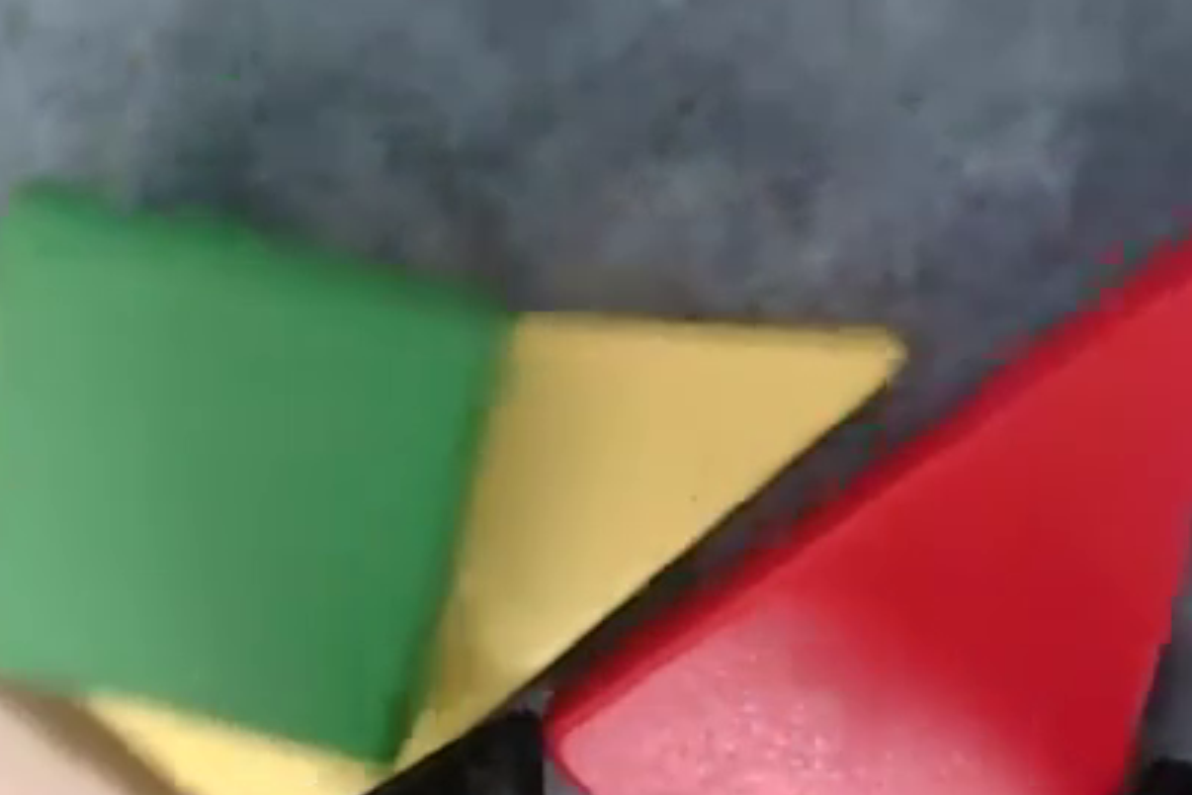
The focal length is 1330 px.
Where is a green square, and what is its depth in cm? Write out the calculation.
Pixel: (229, 416)
Edges: (159, 701), (261, 237)
Size in pixels = sqrt((261 - 159)^2 + (701 - 237)^2) = 475 px
True size ≈ 3.6 cm
Distance = focal length * true size / size in pixels = 1330 * 3.6 / 475 = 10.1 cm
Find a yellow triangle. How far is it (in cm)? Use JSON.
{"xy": [633, 428], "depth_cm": 10.6}
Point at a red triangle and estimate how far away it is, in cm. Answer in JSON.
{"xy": [870, 743], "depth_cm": 11.1}
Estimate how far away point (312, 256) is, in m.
0.095
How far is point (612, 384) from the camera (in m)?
0.104
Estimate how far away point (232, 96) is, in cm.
10.5
